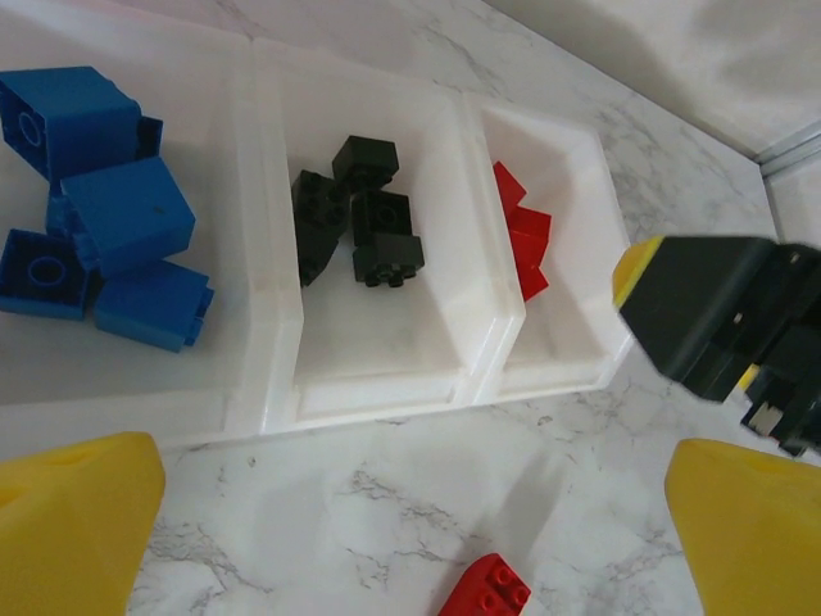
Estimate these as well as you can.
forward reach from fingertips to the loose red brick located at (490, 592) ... 0.090 metres
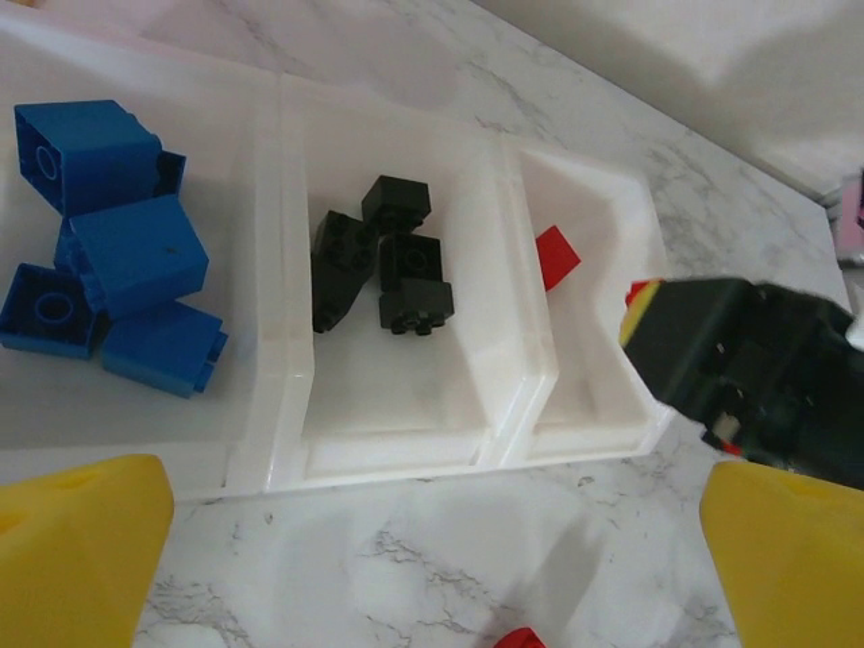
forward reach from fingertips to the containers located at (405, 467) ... 0.117 metres
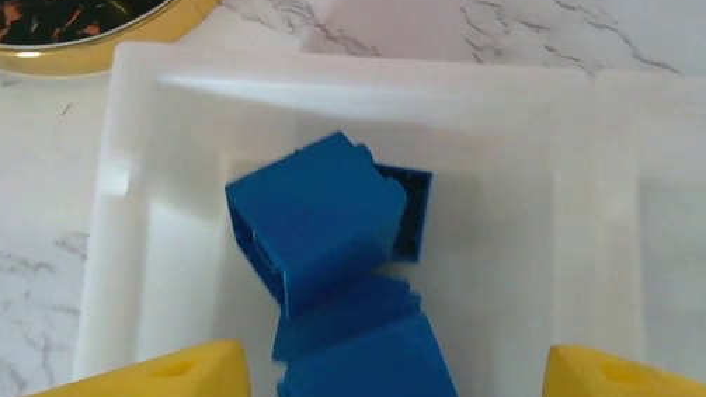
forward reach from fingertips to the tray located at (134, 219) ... 0.042 metres
